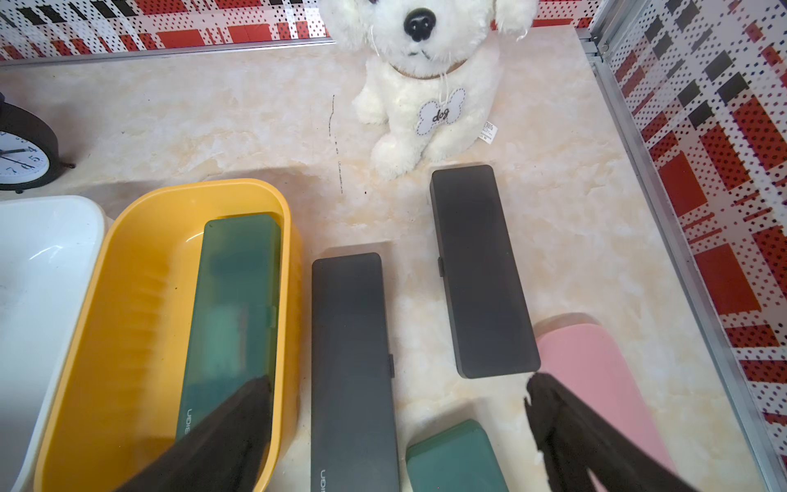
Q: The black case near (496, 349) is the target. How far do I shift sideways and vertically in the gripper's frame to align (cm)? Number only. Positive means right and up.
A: [8.5, -9.7]
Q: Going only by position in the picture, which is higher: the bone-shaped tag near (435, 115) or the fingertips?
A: the bone-shaped tag near (435, 115)
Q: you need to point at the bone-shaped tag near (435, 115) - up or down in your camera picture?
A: up
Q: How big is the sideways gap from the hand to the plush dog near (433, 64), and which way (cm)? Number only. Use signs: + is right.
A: 2.5
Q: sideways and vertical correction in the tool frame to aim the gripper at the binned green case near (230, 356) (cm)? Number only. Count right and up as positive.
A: [-14.7, -10.3]
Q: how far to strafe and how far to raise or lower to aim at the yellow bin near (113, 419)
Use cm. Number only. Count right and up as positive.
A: [-23.5, -13.6]
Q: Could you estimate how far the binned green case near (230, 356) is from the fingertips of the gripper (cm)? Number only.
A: 21.1
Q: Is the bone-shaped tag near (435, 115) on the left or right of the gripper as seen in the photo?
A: right
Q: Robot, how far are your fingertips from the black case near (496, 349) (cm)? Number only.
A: 17.2
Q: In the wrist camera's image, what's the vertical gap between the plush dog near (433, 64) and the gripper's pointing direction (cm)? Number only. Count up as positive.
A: 10.6
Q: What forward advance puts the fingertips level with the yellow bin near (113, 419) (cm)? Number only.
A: 7.8
